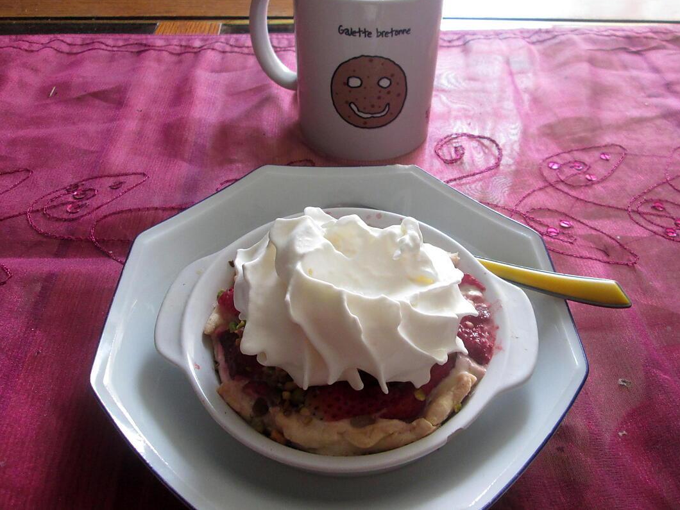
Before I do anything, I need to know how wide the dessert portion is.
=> about 12.1 cm
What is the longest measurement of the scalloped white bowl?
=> about 16.7 cm
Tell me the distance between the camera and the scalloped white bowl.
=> about 33.6 cm
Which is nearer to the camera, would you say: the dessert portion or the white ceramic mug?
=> the dessert portion
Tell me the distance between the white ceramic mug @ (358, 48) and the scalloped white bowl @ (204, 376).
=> about 20.0 cm
